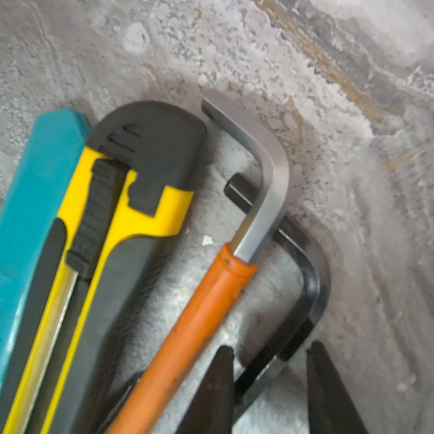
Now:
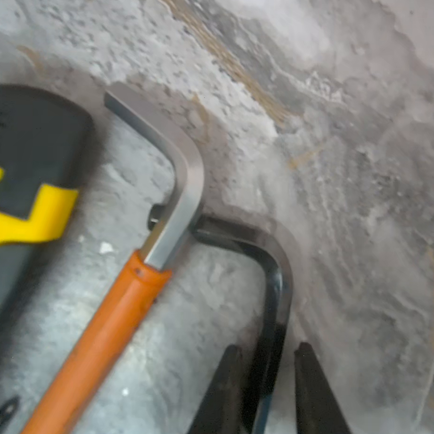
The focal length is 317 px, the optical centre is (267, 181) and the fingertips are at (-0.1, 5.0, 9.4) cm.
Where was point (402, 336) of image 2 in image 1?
out of view
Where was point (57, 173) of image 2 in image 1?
[177, 176]
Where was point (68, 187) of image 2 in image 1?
[186, 189]
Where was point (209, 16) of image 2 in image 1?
[306, 20]
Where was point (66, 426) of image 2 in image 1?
[167, 393]
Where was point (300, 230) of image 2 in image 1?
[397, 237]
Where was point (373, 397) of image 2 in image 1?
out of view
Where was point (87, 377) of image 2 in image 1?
[185, 352]
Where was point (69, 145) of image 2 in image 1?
[188, 151]
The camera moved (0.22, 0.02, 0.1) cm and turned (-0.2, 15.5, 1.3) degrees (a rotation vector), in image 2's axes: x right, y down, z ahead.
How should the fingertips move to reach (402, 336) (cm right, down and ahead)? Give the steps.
Match in image 1: out of view, so can't triangulate
Depth ≈ 10.1 cm
Right of the camera ≈ 4.4 cm
Down from the camera ≈ 4.7 cm
Offset = (right, down, depth) - fingertips = (4.4, 4.7, 10.1) - (-0.1, 5.0, 9.4) = (4.5, -0.3, 0.7) cm
Is that point where the fingertips would close? maybe
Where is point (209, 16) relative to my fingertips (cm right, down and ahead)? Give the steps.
Match in image 1: (306, 20)
Lens distortion: small
Corrected for the turn = (306, 20) rotated by (0.2, -15.5, -1.3) degrees = (216, 18)
Disparity in x = 216 - 209 = 7 px, too small to triangulate
Depth ≈ 9.7 cm
Right of the camera ≈ -1.7 cm
Down from the camera ≈ -4.7 cm
Offset = (right, down, depth) - fingertips = (-1.7, -4.7, 9.7) - (-0.1, 5.0, 9.4) = (-1.6, -9.7, 0.3) cm
Is that point where the fingertips would close? no
